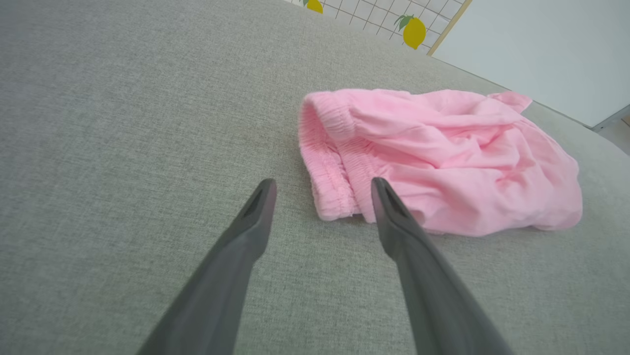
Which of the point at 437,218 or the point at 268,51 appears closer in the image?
the point at 437,218

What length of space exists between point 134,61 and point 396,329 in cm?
25.7

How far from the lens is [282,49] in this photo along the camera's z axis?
236 mm

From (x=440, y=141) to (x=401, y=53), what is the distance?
22.1 centimetres

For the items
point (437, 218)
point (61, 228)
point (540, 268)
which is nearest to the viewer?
point (61, 228)

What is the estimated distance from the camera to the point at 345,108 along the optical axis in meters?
0.136

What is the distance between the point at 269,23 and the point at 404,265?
271 mm

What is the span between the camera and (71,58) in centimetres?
16.3

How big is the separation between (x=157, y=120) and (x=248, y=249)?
0.128 m

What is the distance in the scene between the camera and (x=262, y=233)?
85mm

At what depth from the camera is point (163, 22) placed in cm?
20.9

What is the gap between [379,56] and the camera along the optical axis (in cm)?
29.4

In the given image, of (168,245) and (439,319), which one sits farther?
(168,245)

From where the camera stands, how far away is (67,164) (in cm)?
12.8

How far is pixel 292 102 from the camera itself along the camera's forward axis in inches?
7.81

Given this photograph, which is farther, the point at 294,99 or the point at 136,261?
the point at 294,99

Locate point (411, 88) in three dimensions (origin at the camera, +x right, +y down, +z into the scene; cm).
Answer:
(11.0, -8.9, 26.7)

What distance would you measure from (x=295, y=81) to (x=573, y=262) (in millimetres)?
305

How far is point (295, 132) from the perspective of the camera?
0.184m

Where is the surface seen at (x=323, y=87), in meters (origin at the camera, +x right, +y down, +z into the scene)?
(0.010, -0.074, 0.221)

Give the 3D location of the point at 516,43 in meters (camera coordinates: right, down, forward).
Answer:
(0.795, -0.489, 0.902)

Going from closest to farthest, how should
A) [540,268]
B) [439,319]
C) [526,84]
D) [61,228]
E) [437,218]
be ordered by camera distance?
1. [439,319]
2. [61,228]
3. [437,218]
4. [540,268]
5. [526,84]

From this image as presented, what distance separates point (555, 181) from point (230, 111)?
27.3 centimetres
